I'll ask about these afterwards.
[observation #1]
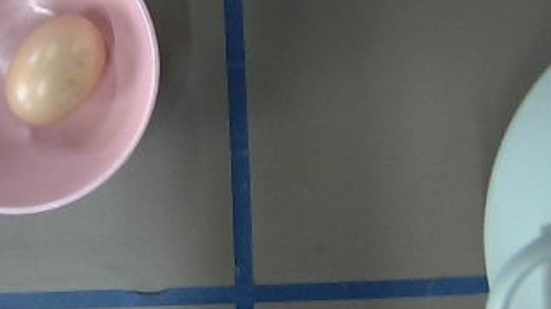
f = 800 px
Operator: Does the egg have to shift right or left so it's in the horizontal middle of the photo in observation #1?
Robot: right
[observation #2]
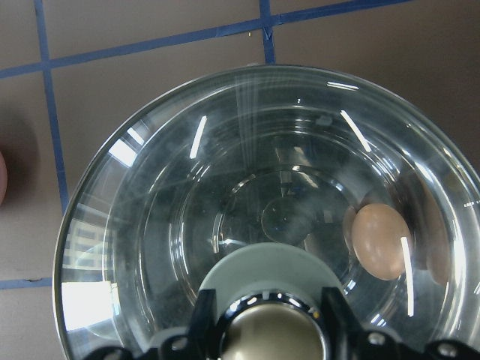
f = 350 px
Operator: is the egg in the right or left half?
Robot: right
